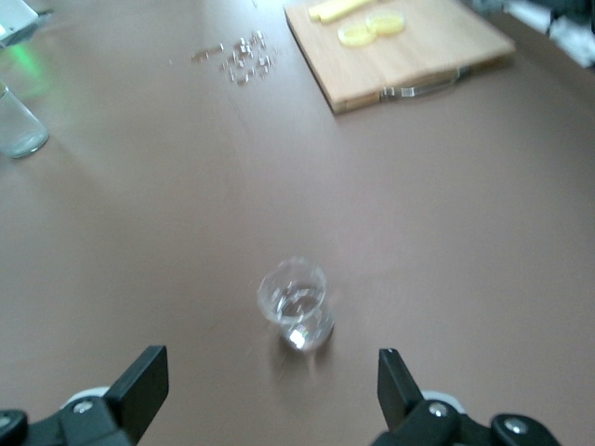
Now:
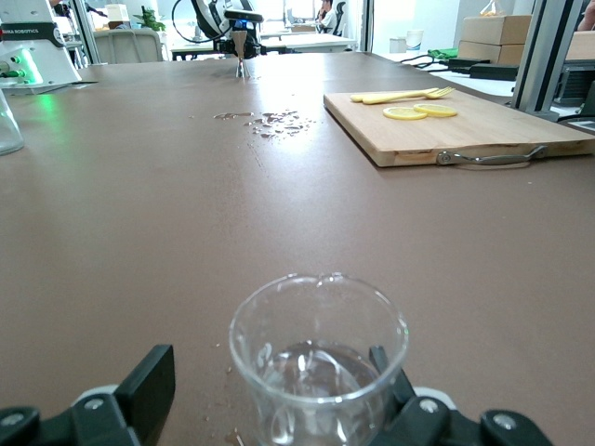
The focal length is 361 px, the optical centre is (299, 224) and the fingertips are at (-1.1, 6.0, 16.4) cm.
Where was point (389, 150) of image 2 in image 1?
[340, 101]
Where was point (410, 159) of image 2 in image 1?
[358, 103]
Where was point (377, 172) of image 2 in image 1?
[334, 119]
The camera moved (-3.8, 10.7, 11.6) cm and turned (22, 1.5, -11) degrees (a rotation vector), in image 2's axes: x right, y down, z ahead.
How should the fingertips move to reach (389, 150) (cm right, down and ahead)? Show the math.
Same point in image 1: (340, 101)
Lens distortion: small
With the camera's turn undone = (340, 101) rotated by (-22, -1.5, 11) degrees = (337, 252)
Shift in y = 252 - 150 = 102 px
Pixels from centre = 252 - 224 = 28 px
Depth = (focal length * move down - pixels from centre * move ahead) / shift = (361 * 10.7 - 28 * 11.6) / 102 = (3862.7 - 324.8) / 102 = 3537.9 / 102 = 34.7 cm
Right of the camera = (x - centre x) * depth / focal length = (389 - 299) * 34.7 / 361 = 8.7 cm
Down from the camera = (y - centre y) * depth / focal length = (150 - 224) * 34.7 / 361 = -7.1 cm
From the fingertips = (right, down, depth) - fingertips = (8.7, -7.1, 34.7) - (-1.1, 6.0, 16.4) = (9.8, -13.1, 18.3) cm
Is that point where the fingertips would close? no
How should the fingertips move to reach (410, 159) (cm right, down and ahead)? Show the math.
Same point in image 1: (358, 103)
Lens distortion: small
With the camera's turn undone = (358, 103) rotated by (-22, -1.5, 11) degrees = (354, 257)
Shift in y = 257 - 159 = 98 px
Pixels from centre = 257 - 224 = 33 px
Depth = (focal length * move down - pixels from centre * move ahead) / shift = (361 * 10.7 - 33 * 11.6) / 98 = (3862.7 - 382.8) / 98 = 3479.9 / 98 = 35.5 cm
Right of the camera = (x - centre x) * depth / focal length = (410 - 299) * 35.5 / 361 = 10.9 cm
Down from the camera = (y - centre y) * depth / focal length = (159 - 224) * 35.5 / 361 = -6.4 cm
From the fingertips = (right, down, depth) - fingertips = (10.9, -6.4, 35.5) - (-1.1, 6.0, 16.4) = (12.0, -12.4, 19.1) cm
Is that point where the fingertips would close? no
